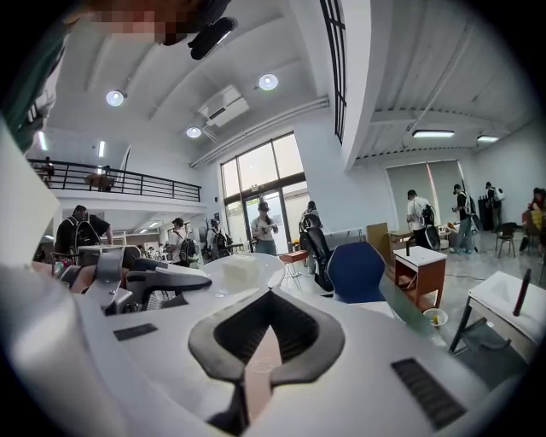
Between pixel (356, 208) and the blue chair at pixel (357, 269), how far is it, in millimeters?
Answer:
2873 millimeters
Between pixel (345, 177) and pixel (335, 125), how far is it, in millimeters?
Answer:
1522 millimeters
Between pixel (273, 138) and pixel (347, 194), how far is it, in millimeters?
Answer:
3271 millimeters
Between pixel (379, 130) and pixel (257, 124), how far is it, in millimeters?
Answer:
3604 millimeters
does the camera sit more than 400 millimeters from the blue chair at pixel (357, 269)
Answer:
yep
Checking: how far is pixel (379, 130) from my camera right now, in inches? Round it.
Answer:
67 inches
